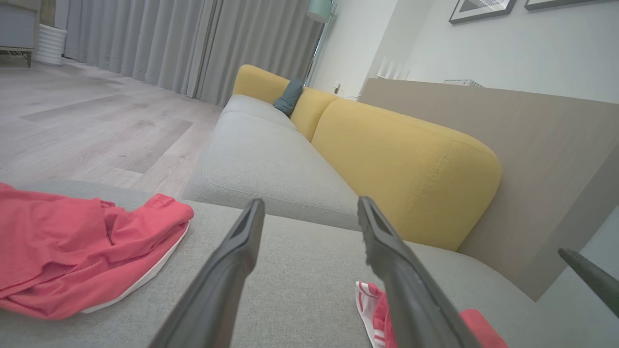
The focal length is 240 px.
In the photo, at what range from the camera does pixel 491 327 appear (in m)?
0.30

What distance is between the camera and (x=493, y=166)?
713 millimetres

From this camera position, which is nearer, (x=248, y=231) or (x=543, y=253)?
(x=248, y=231)

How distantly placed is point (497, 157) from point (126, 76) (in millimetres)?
3962

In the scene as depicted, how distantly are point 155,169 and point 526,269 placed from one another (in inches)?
61.36

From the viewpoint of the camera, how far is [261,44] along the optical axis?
10.803 feet

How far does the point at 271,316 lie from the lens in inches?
10.13

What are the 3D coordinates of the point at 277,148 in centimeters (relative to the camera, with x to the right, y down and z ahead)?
(-13.0, -15.0, 97.3)

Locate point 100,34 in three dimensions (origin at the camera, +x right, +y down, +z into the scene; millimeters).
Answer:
(-2590, -1864, 2775)

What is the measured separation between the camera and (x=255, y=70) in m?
2.66

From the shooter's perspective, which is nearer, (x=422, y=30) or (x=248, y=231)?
(x=248, y=231)

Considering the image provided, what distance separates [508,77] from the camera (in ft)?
3.60

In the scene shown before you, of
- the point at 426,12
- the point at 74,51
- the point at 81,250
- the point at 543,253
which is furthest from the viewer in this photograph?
the point at 74,51

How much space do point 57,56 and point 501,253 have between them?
3811mm

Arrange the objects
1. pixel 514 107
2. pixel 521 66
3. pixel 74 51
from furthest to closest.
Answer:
pixel 74 51, pixel 521 66, pixel 514 107

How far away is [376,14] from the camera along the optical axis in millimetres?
1925

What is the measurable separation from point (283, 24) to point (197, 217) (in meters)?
3.69

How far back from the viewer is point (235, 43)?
3203 millimetres

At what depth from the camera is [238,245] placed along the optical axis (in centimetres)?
7.8

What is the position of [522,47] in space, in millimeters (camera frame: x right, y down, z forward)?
(1002, -650, 1059)

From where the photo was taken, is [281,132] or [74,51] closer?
[281,132]

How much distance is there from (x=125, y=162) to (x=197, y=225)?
1.10 m

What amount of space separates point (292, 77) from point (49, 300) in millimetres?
3793
